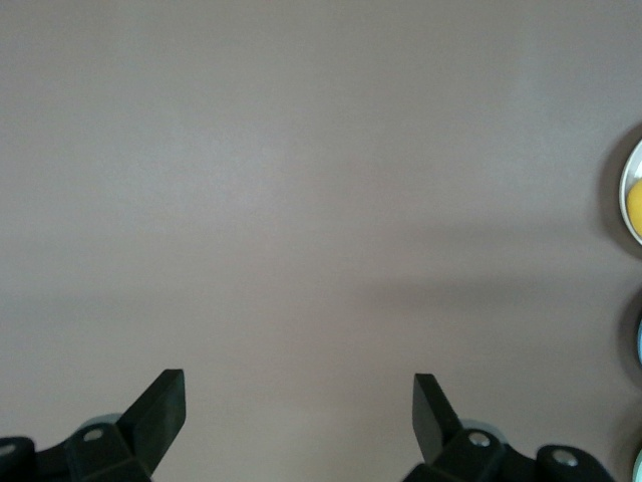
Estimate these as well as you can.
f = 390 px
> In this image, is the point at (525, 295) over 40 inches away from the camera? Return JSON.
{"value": false}
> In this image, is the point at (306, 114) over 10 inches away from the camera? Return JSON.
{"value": true}
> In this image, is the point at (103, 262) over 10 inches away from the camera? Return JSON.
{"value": true}
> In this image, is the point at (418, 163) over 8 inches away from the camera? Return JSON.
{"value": true}
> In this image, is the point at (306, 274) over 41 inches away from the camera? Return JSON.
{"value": false}
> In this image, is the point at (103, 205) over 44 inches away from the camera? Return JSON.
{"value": false}
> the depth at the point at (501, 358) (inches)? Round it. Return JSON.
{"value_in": 20}
